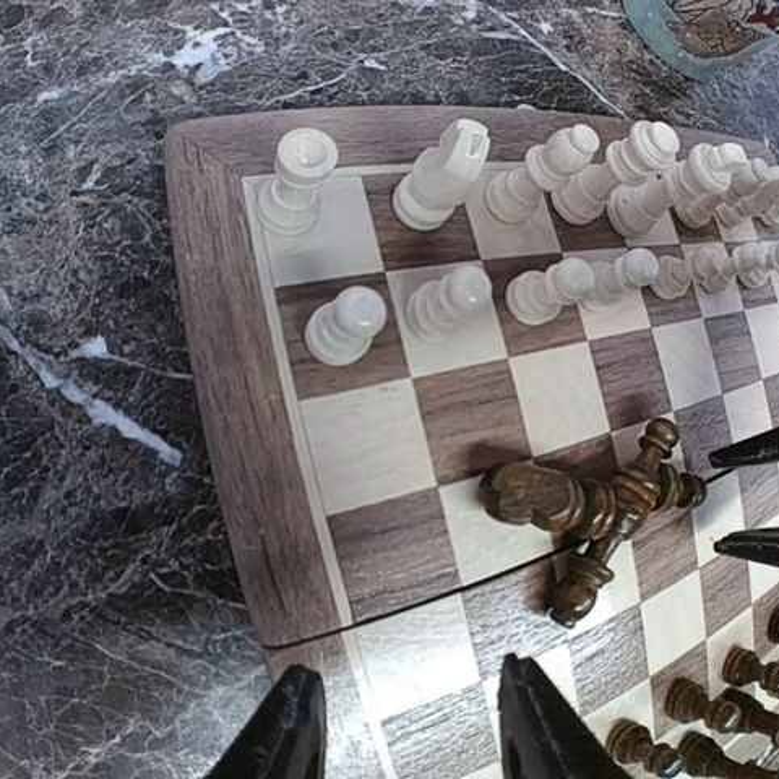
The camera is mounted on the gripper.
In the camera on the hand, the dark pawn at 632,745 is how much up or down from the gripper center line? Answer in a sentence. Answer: Move 7.8 cm down.
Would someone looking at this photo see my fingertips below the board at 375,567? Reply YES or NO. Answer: YES.
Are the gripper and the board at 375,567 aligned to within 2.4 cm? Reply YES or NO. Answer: YES
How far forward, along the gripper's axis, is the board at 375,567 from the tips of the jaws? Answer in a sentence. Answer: The board at 375,567 is 4.5 cm ahead.
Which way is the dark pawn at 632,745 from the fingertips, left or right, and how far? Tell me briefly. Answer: About 7.3 cm right, I think.
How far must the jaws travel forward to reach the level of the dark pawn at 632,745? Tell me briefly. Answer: The dark pawn at 632,745: 2.4 cm.
